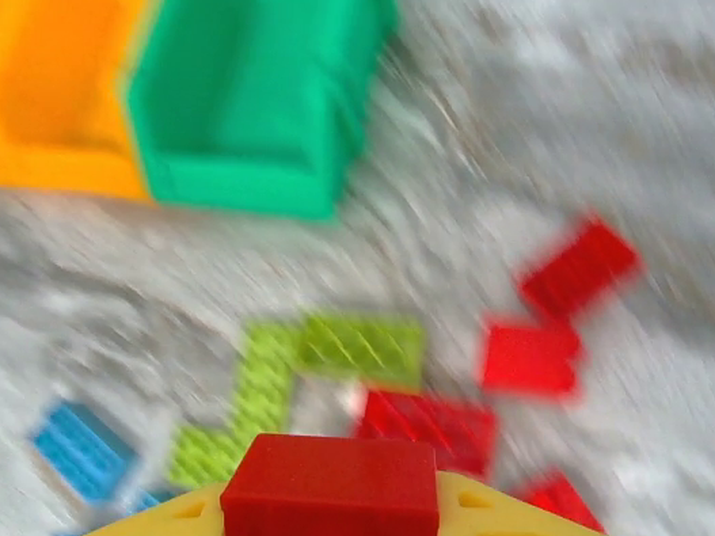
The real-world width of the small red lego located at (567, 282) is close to 0.027 m.
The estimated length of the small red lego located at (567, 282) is 0.049 m.
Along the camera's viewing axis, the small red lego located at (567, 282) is 0.240 m out.
